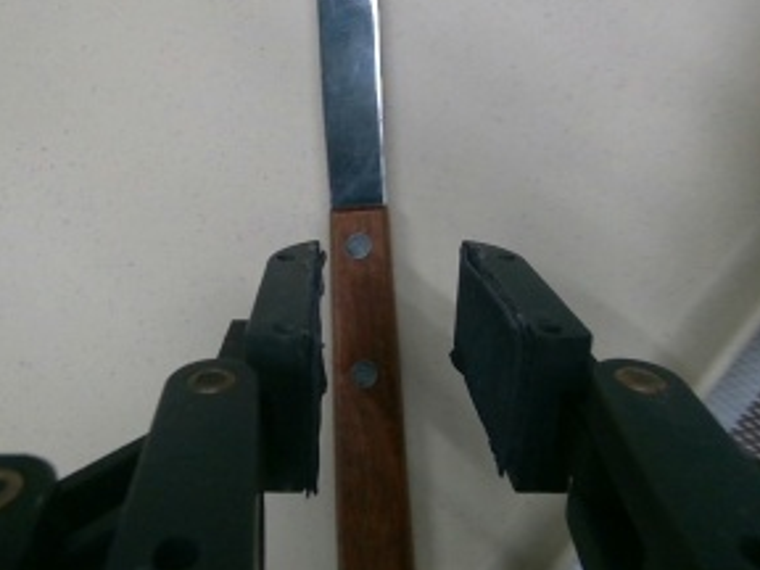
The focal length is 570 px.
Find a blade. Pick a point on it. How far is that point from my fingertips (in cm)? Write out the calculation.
Where the fingertips would meet: at (387, 299), depth ≈ 11.2 cm
Blade: at (349, 64), depth ≈ 14.2 cm
Ahead = object depth − fingertip depth = 14.2 − 11.2 = 3.0 cm
Right of the fingertips ≈ -0.7 cm
Down from the fingertips ≈ -5.6 cm
Total distance = √(ahead² + right² + down²) = √(3.0² + (-0.7)² + (-5.6)²) = 6.4 cm
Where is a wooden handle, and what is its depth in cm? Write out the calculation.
Position in the image: (373, 481)
Edge pixels: (335, 392), (401, 389)
Apparent size = √((401 − 335)² + (392 − 389)²) = 66 px
Real size ≈ 1.4 cm
Distance = focal length × real size ÷ apparent size = 570 × 1.4 ÷ 66 = 12.1 cm
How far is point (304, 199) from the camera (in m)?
0.139
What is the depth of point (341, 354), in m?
0.115
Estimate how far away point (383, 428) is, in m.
0.113
